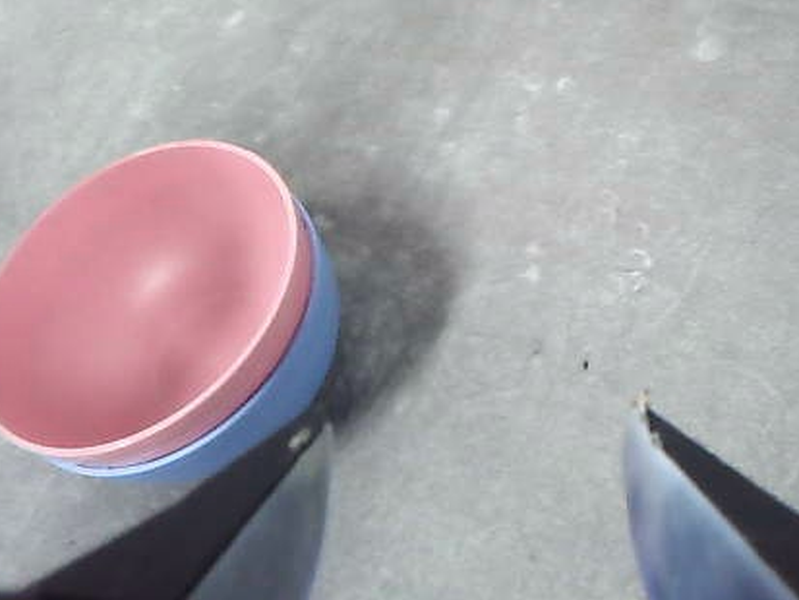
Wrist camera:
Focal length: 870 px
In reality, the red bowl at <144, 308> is 14.0 centimetres wide.
